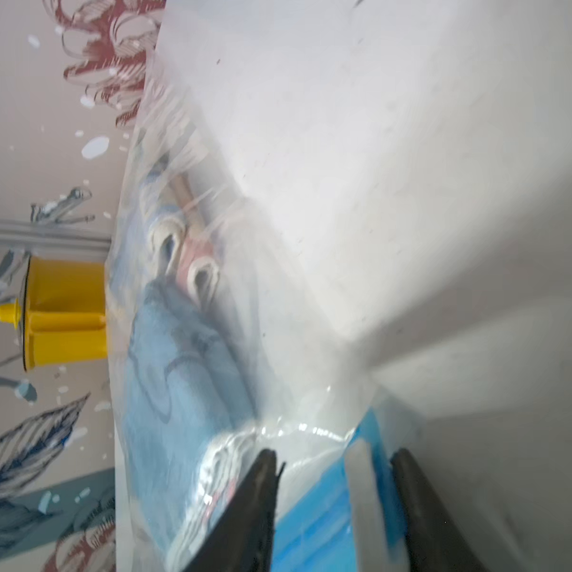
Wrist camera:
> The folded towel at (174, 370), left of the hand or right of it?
left
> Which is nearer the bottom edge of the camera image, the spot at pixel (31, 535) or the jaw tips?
the spot at pixel (31, 535)
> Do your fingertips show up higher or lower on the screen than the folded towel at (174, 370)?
lower
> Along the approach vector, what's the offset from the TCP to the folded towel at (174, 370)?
7.2 cm
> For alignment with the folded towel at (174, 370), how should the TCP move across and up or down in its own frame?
left 8.7 cm / down 3.0 cm
